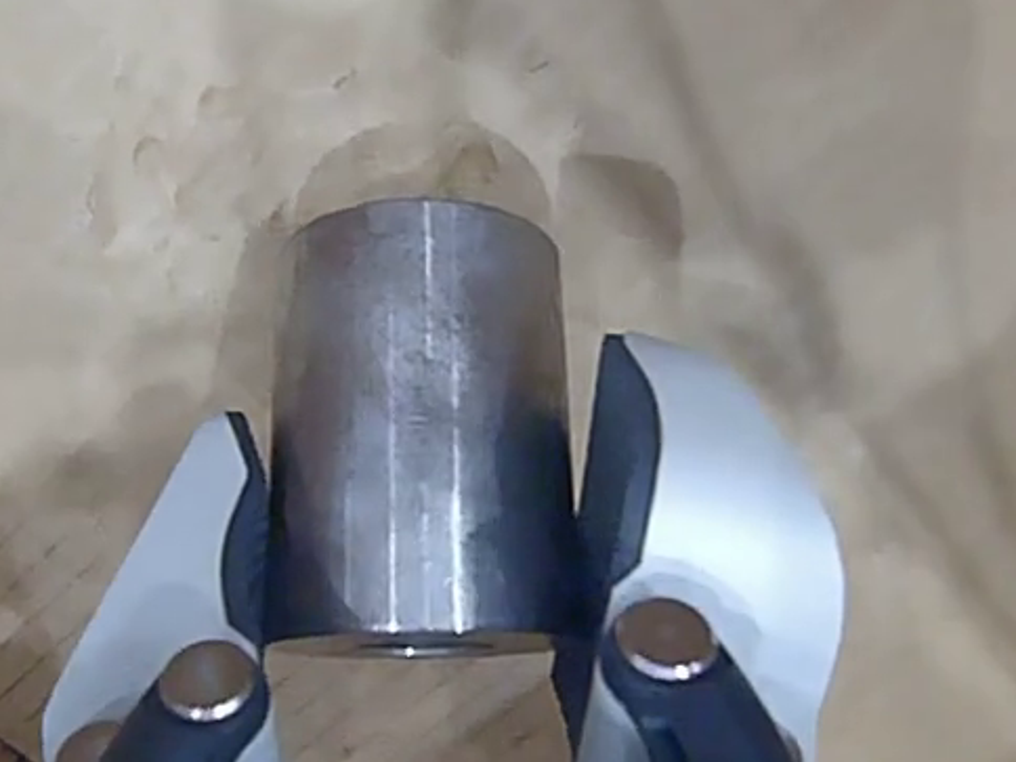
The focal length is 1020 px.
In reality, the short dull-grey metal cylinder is 1.3 in wide.
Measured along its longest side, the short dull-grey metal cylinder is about 1.9 in.
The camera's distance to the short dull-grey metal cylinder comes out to 4.3 in.
